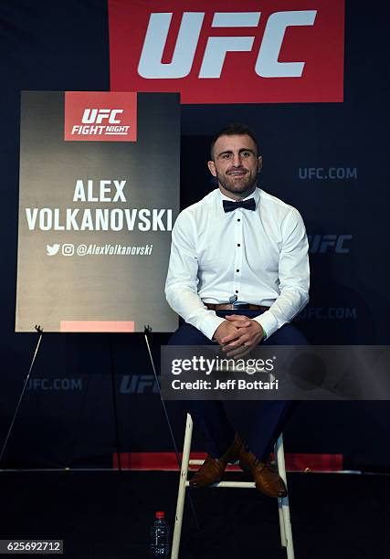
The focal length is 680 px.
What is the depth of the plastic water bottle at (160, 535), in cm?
266.4
